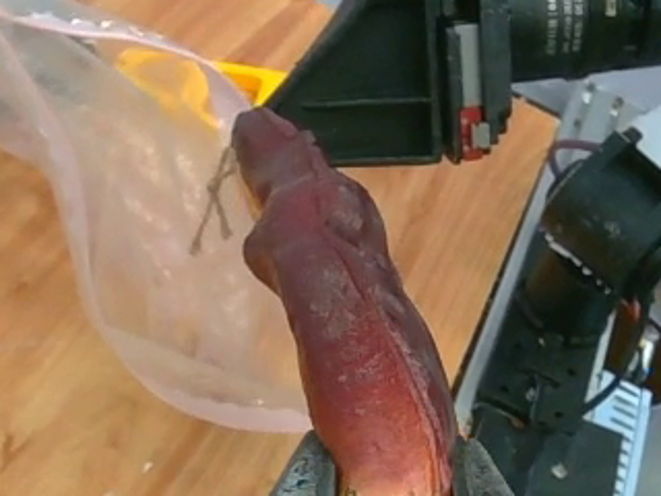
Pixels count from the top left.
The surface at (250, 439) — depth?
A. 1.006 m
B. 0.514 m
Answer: B.
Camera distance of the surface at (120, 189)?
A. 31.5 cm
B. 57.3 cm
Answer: A.
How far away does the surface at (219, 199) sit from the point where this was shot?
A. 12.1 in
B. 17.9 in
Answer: A.
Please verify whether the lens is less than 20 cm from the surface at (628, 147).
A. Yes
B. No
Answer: B.
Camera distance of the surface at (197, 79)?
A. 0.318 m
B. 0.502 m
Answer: A.
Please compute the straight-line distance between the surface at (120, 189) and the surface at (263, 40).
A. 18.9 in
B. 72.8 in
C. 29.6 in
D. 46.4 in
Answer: A.
